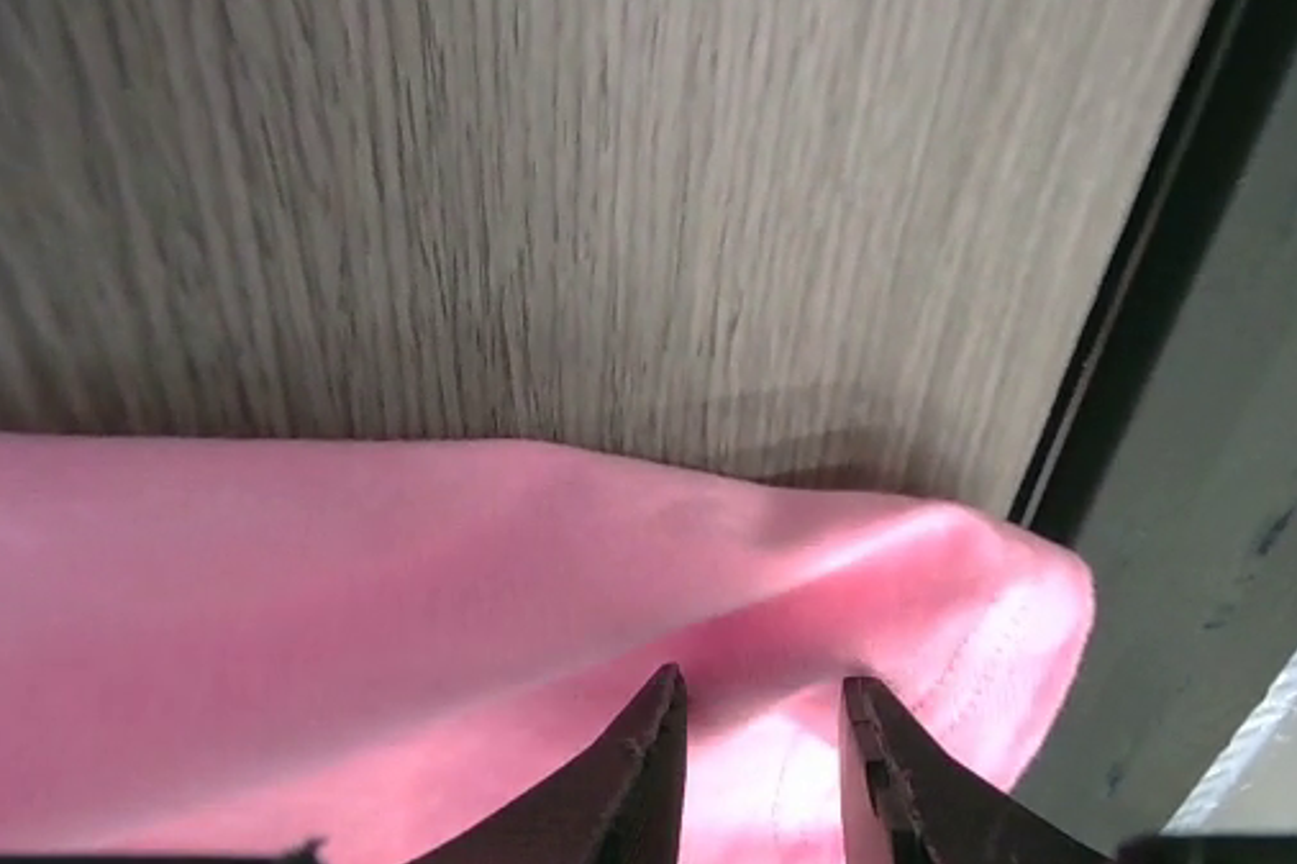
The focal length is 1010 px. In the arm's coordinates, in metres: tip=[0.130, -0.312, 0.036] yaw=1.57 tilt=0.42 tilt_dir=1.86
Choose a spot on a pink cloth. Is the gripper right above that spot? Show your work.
Pink cloth: at (244, 644)
Going straight down, the gripper lands at: (739, 636)
Error right in the image ≈ -0.064 m
Error up in the image ≈ 0.023 m
Image right, in the arm's axes = (cos(yaw), sin(yaw)) = (cos(1.57), sin(1.57)) = (0.001, 1.000)
Image up, in the arm's axes = (-sin(yaw), cos(yaw)) = (-1.000, 0.001)
Move = error right × image right + error up × image up = -0.064 × (0.001, 1.000) + 0.023 × (-1.000, 0.001) = (-0.023, -0.064) m
Target = tip + move = (0.130, -0.312) + (-0.023, -0.064) = (0.107, -0.376) m
Length of the move = √((-0.023)² + (-0.064)²) = 0.068 m
Lined up (within 0.02 m)? 0.068 ≥ 0.02, so no
